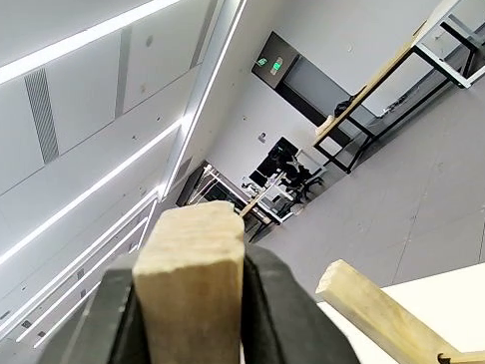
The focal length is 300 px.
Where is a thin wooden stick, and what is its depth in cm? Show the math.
Location: (188, 268)
Edge pixels: (144, 317), (240, 317)
Span in the image = 240 - 144 = 96 px
True span ≈ 2.4 cm
Depth = focal length × true span / span in the image = 300 × 2.4 / 96 = 7.5 cm
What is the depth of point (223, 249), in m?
0.074
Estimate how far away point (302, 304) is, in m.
0.067
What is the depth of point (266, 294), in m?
0.068
